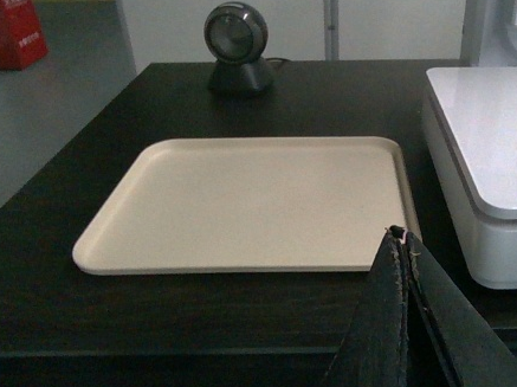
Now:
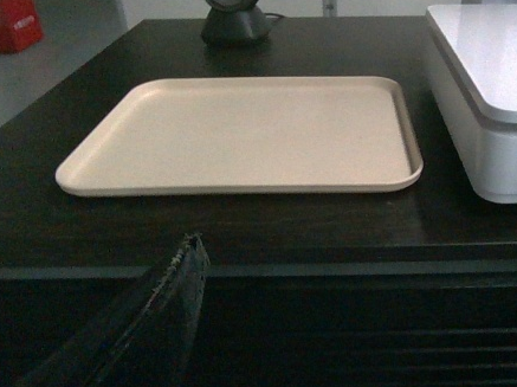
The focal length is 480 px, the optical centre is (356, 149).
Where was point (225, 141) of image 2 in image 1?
[233, 210]
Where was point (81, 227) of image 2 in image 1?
[98, 309]
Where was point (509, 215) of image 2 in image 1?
[504, 298]
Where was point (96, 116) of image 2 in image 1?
[108, 180]
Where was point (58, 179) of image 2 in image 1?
[75, 258]
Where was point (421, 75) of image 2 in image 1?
[421, 132]
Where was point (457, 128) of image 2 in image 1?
[455, 207]
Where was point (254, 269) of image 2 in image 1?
[263, 354]
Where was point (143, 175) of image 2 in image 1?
[156, 250]
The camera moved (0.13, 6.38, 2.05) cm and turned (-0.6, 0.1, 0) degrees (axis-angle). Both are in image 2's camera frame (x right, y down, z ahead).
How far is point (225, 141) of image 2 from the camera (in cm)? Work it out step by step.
In image 1: (233, 210)
Lens distortion: small
Without the rotation = (233, 210) rotated by (0.6, -0.1, 0) degrees = (232, 205)
Disparity in y = 205 - 141 = 64 px
Pixels from centre = 205 - 149 = 56 px
Depth = (focal length × move down - pixels from centre × move ahead) / disparity = (480 × 6.38 - 56 × 2.05) / 64 = (3062.4 - 114.8) / 64 = 2947.6 / 64 = 46.1 cm
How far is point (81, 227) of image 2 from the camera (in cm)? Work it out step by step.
In image 1: (98, 309)
Lens distortion: small
Without the rotation = (98, 309) rotated by (0.6, -0.1, 0) degrees = (98, 304)
Disparity in y = 304 - 227 = 77 px
Pixels from centre = 304 - 149 = 155 px
Depth = (focal length × move down - pixels from centre × move ahead) / disparity = (480 × 6.38 - 155 × 2.05) / 77 = (3062.4 - 317.75) / 77 = 2744.65 / 77 = 35.6 cm
